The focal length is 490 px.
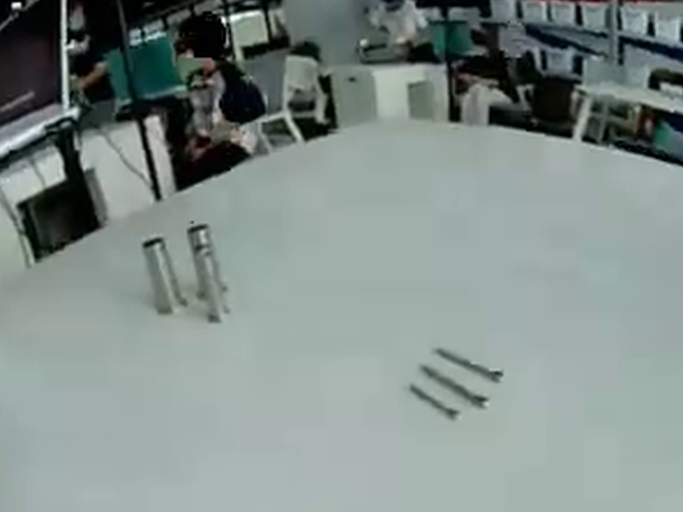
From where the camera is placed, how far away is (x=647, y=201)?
472 millimetres

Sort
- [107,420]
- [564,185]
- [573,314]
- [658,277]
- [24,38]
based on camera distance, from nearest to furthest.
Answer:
[107,420], [573,314], [658,277], [564,185], [24,38]

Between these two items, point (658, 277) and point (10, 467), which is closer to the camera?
point (10, 467)

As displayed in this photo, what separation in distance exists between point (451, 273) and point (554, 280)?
3.08 inches

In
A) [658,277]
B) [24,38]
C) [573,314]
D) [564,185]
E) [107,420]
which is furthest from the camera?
[24,38]

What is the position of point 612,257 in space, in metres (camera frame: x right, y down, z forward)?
(0.224, -0.012, 0.365)

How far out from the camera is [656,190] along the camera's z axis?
1.655 feet

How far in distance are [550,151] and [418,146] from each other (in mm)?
179

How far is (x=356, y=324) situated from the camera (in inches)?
12.05

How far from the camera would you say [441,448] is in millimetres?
214

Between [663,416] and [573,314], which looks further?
[573,314]

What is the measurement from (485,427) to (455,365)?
4.8 cm

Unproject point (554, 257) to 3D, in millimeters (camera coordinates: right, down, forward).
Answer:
(169, -7, 366)

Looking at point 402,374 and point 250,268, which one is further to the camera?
point 250,268

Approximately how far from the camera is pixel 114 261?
1.408ft

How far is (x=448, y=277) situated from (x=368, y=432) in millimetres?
153

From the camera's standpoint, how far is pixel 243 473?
0.209 m

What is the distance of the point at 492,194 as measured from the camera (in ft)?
1.575

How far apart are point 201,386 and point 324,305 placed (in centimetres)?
10.0

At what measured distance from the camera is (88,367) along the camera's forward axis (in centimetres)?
29.2

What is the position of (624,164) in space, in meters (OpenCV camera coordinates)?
(0.379, -0.146, 0.582)

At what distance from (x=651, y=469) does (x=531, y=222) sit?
0.872 ft

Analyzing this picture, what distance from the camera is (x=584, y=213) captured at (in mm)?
440
